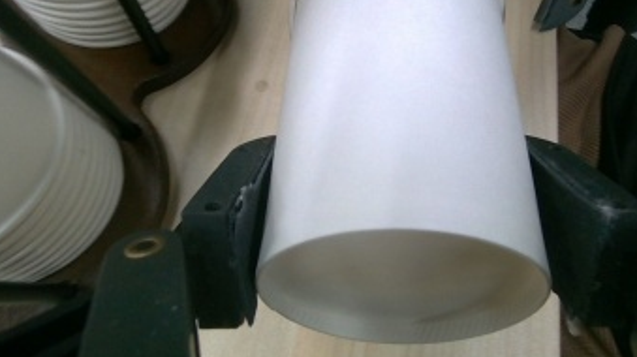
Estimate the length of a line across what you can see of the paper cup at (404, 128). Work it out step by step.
Real size ≈ 4.7 cm
Edge pixels: (279, 128), (521, 128)
Size in pixels = 521 − 279 = 242 px
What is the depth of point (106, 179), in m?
0.151
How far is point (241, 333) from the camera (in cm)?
15.7
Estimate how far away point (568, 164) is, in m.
0.077
